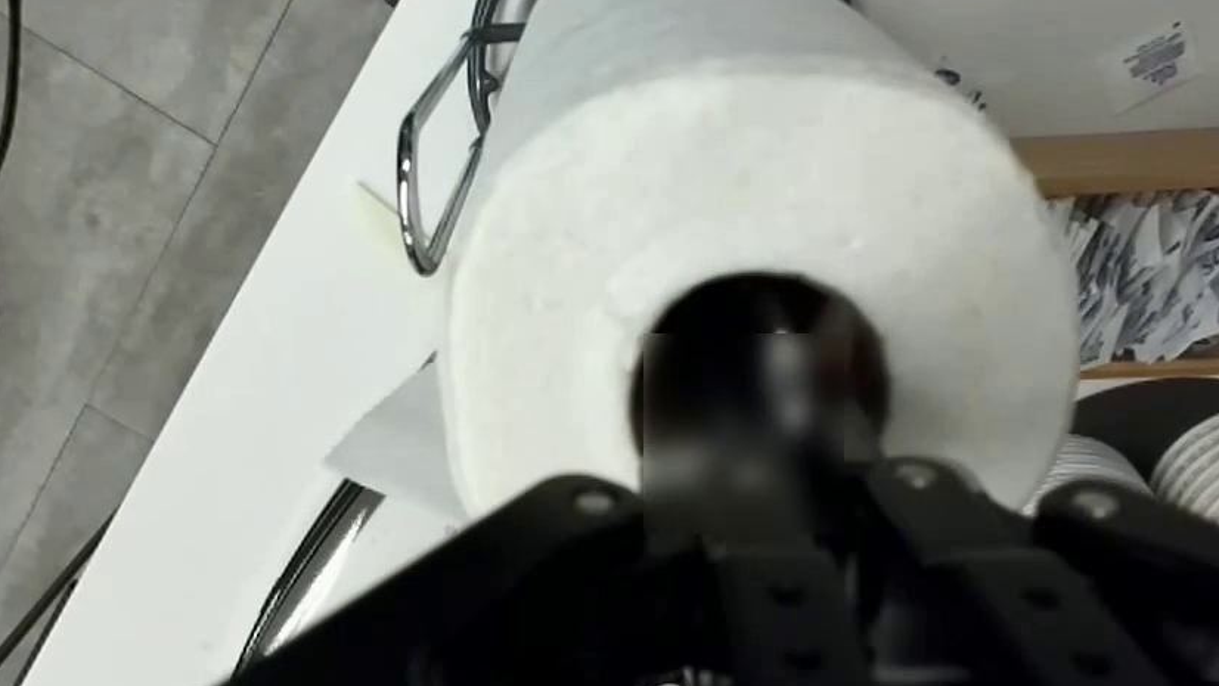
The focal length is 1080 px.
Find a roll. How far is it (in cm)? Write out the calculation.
Pixel: (574, 180)
Opposite edges: (460, 224), (1047, 209)
Apparent span = sqrt((1047 - 460)^2 + (224 - 209)^2) = 587 px
Physical span: about 8.8 cm
Distance = focal length * physical span / apparent span = 1080 * 8.8 / 587 = 16.2 cm
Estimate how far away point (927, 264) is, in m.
0.166
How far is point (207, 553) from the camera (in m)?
0.598
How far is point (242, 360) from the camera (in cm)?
54.9
